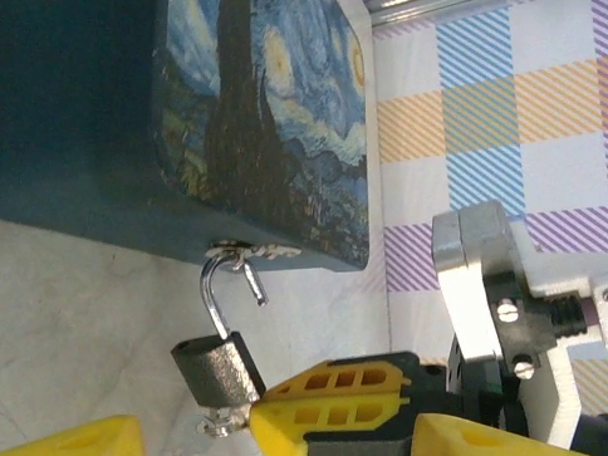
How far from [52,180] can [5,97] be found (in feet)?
0.10

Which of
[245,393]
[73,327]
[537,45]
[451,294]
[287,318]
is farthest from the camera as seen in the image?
[537,45]

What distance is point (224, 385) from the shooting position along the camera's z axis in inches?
7.46

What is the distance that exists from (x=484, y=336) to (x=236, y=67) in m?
0.11

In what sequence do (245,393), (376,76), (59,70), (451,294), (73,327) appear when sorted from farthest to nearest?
(376,76) → (245,393) → (73,327) → (451,294) → (59,70)

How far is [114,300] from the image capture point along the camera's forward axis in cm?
18.8

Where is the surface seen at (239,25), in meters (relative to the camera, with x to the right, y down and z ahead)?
(-0.019, -0.059, 0.146)

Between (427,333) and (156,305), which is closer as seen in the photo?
(156,305)

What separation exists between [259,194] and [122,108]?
1.97 inches

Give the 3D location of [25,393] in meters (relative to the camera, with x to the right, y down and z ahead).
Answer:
(-0.088, 0.053, 0.148)

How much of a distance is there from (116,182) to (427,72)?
2.107 ft

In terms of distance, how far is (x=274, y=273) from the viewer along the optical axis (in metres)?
0.33

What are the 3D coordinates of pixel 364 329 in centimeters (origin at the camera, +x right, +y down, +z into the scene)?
(6.2, 10.5, 51.0)

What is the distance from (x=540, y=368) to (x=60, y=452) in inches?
5.32

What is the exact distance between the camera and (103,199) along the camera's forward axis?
0.12m

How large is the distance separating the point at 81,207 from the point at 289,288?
22.6 cm

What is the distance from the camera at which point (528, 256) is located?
13.9 cm

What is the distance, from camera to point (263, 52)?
159mm

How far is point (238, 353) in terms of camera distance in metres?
0.19

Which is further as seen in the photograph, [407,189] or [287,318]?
[407,189]

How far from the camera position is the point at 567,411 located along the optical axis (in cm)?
14.4

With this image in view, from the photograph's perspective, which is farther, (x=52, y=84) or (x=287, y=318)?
(x=287, y=318)

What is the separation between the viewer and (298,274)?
0.36m
